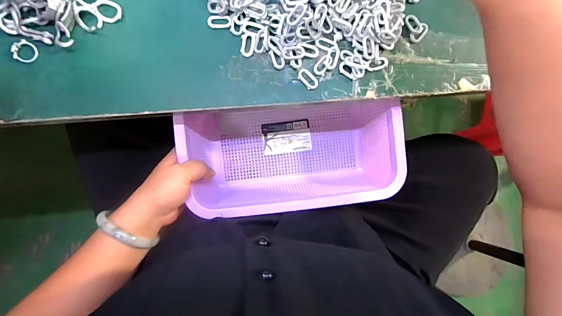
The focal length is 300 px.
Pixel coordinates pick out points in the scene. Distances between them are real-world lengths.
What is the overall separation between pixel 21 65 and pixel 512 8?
429mm

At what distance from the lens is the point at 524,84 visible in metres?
0.22

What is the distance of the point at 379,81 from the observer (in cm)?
32.7

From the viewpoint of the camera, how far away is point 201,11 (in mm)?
316

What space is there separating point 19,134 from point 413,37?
1.11 m

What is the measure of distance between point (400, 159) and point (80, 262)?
36.2cm

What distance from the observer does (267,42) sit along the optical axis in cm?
30.9

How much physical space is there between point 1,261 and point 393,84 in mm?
1259

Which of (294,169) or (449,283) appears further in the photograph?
(449,283)

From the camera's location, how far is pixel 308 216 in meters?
0.34

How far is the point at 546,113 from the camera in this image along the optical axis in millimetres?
211

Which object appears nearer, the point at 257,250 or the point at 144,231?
the point at 257,250

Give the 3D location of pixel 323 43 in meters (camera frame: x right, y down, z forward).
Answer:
(0.047, -0.125, 0.322)

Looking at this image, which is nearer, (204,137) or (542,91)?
(542,91)

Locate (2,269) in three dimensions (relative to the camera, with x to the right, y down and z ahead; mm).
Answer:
(-885, 353, 940)

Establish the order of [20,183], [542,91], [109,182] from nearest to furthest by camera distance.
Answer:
[542,91]
[109,182]
[20,183]

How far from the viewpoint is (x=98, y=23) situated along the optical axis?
30.5 centimetres

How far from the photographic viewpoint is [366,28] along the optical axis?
311 mm

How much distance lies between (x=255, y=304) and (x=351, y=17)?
0.950 ft

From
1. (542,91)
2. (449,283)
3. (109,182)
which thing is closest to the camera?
(542,91)

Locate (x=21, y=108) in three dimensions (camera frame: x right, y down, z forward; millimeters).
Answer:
(-259, -49, 296)

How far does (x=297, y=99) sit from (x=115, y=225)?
0.753ft

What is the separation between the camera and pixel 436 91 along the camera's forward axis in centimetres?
33.3
